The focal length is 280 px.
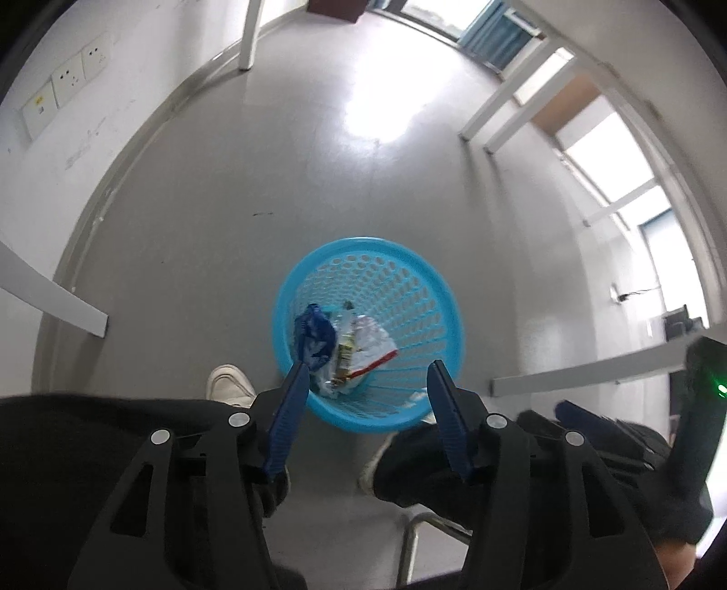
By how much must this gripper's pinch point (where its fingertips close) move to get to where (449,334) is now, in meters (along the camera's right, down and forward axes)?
(0.121, 0.014, 0.266)

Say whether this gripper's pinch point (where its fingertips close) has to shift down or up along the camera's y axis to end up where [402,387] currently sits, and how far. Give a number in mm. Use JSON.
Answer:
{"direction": "down", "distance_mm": 106}

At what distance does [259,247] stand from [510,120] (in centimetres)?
113.3

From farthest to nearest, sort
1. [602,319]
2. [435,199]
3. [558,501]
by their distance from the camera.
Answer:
[602,319]
[435,199]
[558,501]

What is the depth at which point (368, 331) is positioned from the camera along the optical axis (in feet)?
1.708

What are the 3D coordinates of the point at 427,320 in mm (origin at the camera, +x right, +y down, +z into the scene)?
(96, 30, 438)

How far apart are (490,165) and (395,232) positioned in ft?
2.287

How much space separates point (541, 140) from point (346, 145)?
1769 millimetres

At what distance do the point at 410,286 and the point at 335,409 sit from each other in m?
0.223

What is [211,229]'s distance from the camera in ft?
1.762

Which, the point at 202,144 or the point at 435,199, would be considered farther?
the point at 435,199

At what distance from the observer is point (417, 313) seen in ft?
1.485

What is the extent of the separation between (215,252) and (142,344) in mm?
251

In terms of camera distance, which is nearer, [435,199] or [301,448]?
[301,448]

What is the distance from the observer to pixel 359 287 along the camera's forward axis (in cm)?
48.7

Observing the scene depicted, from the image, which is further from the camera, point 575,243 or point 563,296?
point 575,243

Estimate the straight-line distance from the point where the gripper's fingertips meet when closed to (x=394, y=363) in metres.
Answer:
0.386

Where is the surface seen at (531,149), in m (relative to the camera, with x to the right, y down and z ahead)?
(1.060, -0.980, 1.375)

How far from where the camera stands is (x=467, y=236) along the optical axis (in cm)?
81.3

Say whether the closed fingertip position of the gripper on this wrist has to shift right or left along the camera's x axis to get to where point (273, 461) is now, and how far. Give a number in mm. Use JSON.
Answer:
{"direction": "left", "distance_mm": 27}

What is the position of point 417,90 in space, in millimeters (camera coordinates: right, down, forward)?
(247, -1026, 1063)

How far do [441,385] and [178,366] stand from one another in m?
0.519

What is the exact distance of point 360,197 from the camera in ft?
2.317

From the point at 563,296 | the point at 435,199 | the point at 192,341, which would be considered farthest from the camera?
the point at 563,296

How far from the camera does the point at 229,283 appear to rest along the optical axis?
0.520 metres

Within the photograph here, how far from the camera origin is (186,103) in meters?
0.598

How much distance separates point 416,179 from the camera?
813 mm
